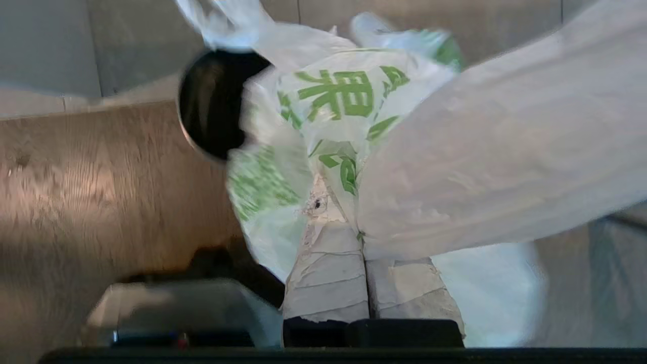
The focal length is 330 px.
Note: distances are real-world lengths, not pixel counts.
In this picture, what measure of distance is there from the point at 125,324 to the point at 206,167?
385 millimetres

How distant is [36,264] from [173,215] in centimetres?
40.5

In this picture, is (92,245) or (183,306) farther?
(92,245)

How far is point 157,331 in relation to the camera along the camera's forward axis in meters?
0.617

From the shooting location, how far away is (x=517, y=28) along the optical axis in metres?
0.762

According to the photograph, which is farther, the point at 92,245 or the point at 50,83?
the point at 92,245

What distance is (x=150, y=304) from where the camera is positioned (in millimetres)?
616

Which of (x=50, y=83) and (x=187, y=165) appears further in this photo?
(x=187, y=165)

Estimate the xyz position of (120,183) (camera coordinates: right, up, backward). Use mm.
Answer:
(-538, 0, -850)

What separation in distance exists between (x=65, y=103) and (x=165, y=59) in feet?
0.945

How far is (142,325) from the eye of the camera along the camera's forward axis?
61.8 centimetres

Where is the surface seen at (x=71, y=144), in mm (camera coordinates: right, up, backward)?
(-666, 102, -848)

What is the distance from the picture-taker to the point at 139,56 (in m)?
0.820

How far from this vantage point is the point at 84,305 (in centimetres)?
88.5

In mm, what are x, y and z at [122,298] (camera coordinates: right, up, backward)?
(-386, -218, -615)

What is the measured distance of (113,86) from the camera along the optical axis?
0.827 metres

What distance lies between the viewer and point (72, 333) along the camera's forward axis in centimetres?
89.5

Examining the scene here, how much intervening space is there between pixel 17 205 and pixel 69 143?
8.82 inches

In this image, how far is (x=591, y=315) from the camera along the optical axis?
2.704 ft

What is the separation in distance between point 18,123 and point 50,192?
0.649 ft

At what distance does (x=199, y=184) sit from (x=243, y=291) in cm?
35.1
